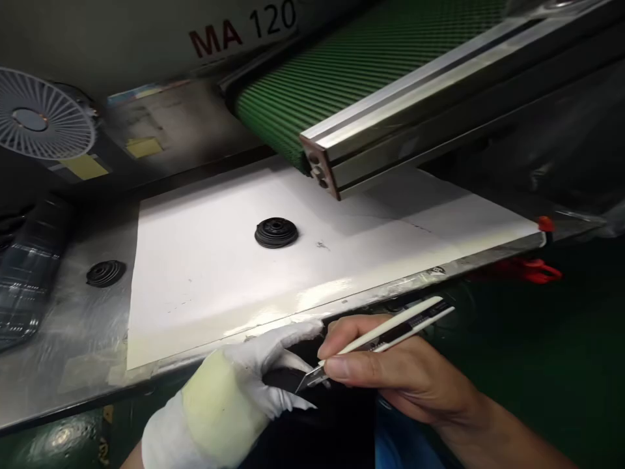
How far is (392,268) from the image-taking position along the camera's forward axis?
0.974 feet

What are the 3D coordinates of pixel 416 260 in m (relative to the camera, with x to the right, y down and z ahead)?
(0.125, 0.044, 0.305)

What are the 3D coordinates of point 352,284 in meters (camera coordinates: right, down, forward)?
(0.046, 0.084, 0.282)

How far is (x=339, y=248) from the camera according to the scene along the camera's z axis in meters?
0.319

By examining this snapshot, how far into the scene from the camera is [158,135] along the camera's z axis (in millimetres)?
396

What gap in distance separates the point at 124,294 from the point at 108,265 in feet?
0.261

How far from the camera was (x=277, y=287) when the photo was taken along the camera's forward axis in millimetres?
276

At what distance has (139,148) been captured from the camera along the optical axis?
391mm

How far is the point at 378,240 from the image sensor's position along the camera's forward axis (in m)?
0.325

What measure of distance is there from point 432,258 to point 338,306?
0.145m

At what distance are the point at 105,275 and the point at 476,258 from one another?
21.36 inches

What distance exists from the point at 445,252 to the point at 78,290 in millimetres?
578

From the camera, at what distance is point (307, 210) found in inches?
14.73

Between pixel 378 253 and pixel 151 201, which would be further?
pixel 151 201

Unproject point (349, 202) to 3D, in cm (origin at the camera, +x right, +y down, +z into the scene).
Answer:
(5.8, -7.4, 37.8)

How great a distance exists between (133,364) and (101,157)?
56.4 cm

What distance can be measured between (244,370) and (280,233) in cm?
21.2

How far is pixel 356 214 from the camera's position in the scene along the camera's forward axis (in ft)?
1.183

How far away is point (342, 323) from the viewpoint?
7.31 inches
